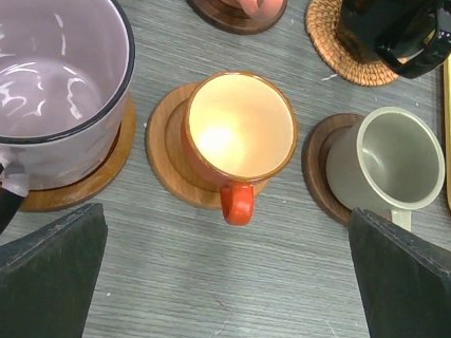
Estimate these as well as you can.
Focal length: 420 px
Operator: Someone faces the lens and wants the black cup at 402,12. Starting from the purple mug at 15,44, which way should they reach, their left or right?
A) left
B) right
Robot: A) left
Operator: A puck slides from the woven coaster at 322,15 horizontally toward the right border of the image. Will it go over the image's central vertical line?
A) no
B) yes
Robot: A) no
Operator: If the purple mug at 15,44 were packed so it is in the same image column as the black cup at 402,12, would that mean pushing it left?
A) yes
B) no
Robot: B) no
